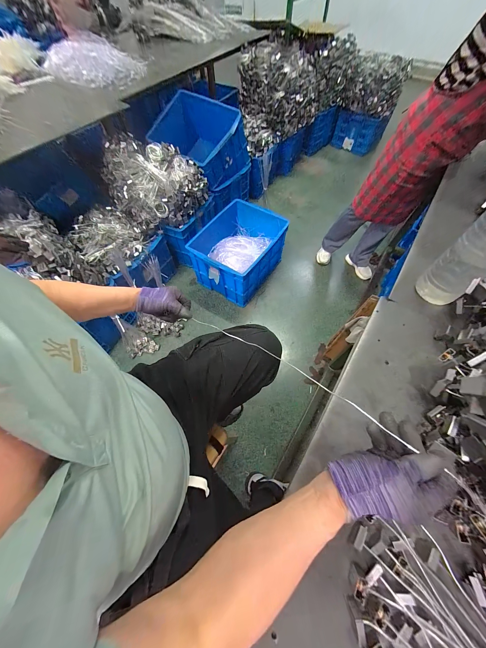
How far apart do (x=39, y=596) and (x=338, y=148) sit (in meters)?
3.040

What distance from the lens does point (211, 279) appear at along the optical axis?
1.389 metres

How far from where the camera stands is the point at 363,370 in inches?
19.92

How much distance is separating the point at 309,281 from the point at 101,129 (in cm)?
150.7

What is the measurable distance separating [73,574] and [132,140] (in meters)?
1.702

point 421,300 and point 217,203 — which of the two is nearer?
point 421,300

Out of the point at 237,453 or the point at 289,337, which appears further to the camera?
the point at 289,337

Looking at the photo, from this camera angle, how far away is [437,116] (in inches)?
31.33

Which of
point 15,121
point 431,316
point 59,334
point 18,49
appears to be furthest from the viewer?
point 18,49

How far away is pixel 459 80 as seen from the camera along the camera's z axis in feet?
2.414

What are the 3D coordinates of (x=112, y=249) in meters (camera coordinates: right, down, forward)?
(-0.702, -0.402, 1.191)

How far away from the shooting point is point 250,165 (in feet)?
5.345

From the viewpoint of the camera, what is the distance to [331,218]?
1.569 meters

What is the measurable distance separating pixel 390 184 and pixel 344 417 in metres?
1.138

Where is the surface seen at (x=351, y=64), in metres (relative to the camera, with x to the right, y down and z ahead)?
(0.904, -2.162, 1.845)

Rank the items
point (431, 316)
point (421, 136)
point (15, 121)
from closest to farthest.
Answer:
point (431, 316) → point (421, 136) → point (15, 121)

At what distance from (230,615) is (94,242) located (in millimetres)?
1489

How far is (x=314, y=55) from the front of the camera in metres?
1.690

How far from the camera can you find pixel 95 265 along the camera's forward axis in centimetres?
115.3

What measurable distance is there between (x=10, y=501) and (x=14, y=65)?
2.289 m

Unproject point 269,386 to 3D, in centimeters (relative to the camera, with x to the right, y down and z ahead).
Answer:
(15.1, 35.0, 123.8)

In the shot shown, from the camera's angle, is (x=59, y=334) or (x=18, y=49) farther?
(x=18, y=49)

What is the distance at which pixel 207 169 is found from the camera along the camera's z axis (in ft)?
4.444
